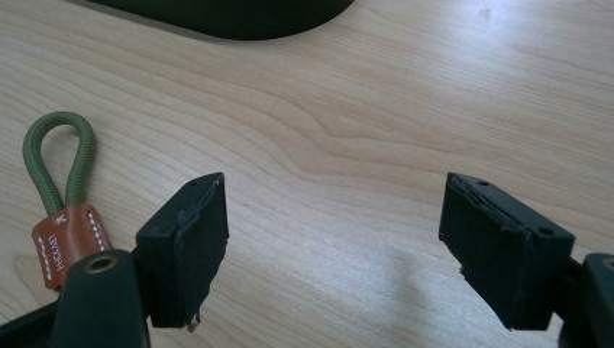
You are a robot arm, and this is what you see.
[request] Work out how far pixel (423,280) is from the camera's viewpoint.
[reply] about 13 centimetres
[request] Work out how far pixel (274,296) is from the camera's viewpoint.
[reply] about 13 centimetres
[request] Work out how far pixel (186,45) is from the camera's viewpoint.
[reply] about 21 centimetres
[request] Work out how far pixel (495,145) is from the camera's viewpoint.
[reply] about 16 centimetres
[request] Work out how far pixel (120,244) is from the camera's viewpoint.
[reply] about 14 centimetres
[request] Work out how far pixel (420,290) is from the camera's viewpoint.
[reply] about 13 centimetres
